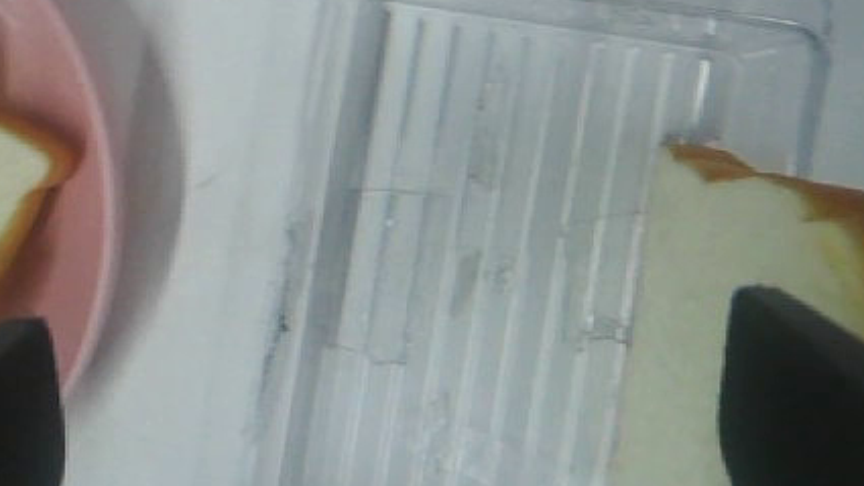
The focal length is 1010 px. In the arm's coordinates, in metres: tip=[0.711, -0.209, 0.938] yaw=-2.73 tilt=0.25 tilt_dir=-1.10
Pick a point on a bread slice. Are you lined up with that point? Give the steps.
Bread slice: at (696, 348)
Spot straight below the gripper: (369, 141)
Error right in the image ≈ 0.083 m
Error up in the image ≈ -0.044 m
Image right, in the arm's axes = (cos(yaw), sin(yaw)) = (cos(-2.73), sin(-2.73)) = (-0.916, -0.400)
Image up, in the arm's axes = (-sin(yaw), cos(yaw)) = (0.400, -0.916)
Move = error right * image right + error up * image up = 0.083 * (-0.916, -0.400) + (-0.044) * (0.400, -0.916) = (-0.094, 0.007) m
Target = tip + move = (0.711, -0.209) + (-0.094, 0.007) = (0.617, -0.202) m
Length of the move = sqrt((-0.094)^2 + 0.007^2) = 0.094 m
Lined up (within 0.02 m)? 0.094 >= 0.02, so no
